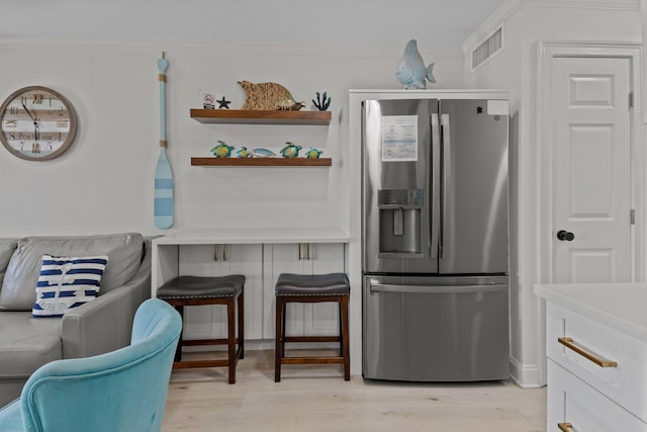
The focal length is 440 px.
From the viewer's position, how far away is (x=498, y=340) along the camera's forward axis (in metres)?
2.71

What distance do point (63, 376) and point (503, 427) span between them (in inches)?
85.7

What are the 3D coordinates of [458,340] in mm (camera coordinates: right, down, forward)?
(826, 761, 2701)

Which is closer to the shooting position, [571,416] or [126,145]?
[571,416]

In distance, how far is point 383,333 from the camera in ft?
8.95

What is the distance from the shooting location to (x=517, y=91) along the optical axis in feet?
9.23

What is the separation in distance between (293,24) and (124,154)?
1.64 meters

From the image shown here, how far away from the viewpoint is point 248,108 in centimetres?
341

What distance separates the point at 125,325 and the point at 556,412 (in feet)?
7.78

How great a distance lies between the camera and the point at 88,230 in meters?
3.47

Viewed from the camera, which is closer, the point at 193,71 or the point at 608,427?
the point at 608,427

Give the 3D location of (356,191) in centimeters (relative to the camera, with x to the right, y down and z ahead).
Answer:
(21, -16, 285)

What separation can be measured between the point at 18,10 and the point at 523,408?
397cm

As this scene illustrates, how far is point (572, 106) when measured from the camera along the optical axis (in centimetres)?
276

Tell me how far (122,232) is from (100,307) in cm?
123

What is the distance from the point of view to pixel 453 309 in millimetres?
2697

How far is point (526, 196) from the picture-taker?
2.77m

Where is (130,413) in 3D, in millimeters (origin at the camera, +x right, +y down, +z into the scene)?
(-373, 382, 855)

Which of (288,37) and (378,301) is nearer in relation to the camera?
(378,301)

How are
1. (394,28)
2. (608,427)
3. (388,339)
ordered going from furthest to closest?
(394,28)
(388,339)
(608,427)

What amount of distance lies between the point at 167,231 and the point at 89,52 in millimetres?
1516

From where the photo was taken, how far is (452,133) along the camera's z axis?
2695 mm

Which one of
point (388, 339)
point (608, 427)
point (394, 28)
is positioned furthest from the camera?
point (394, 28)
